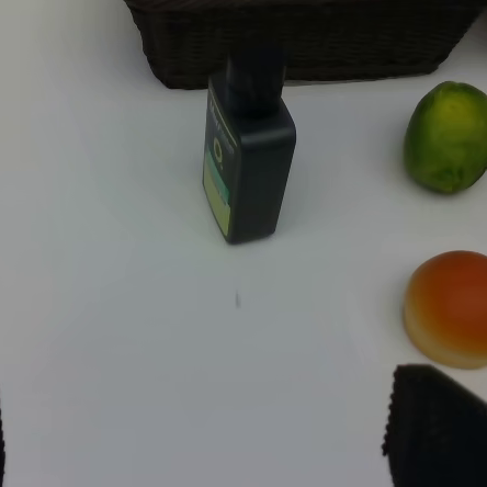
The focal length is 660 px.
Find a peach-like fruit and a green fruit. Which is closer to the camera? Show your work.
Peach-like fruit: pixel (463, 307), depth ≈ 35.3 cm
Green fruit: pixel (452, 135), depth ≈ 42.6 cm
Comparison: 35.3 < 42.6
Closer to the camera: peach-like fruit
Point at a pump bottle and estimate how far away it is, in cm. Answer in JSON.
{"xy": [248, 147], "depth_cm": 35.2}
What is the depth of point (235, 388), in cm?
37.7
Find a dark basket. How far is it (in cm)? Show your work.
Location: (303, 25)
Endpoints: (136, 25), (471, 25)
Size in pixels = 471 - 136 = 335 px
Real size ≈ 24.0 cm
Distance = focal length × real size / size in pixels = 660 × 24.0 / 335 = 47.3 cm
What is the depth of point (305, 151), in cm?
48.8
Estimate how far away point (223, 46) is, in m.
0.483
